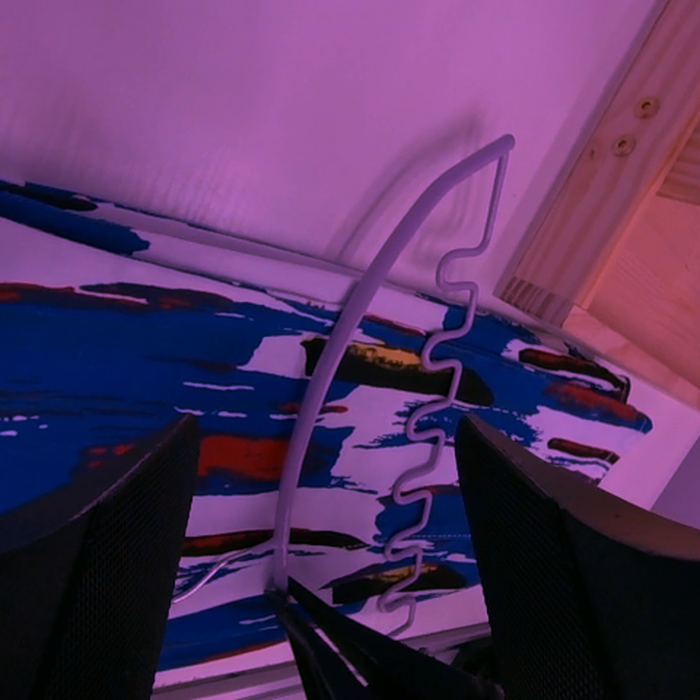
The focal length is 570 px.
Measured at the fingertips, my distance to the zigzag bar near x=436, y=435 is 0.215 m.
